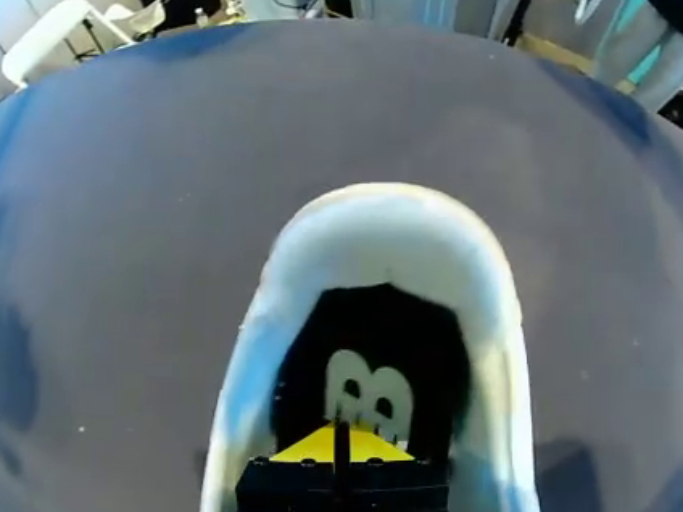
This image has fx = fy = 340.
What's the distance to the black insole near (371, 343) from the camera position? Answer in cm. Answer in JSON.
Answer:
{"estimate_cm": 9.4}
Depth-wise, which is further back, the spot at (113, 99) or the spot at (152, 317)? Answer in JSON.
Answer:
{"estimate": "spot at (113, 99)"}
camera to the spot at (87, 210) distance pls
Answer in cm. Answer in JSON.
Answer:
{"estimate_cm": 21.2}
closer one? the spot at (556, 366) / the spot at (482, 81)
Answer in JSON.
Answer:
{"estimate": "spot at (556, 366)"}
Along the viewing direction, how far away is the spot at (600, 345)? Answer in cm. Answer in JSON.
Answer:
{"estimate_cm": 15.3}
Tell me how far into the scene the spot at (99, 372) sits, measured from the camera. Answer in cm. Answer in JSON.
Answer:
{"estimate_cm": 16.2}
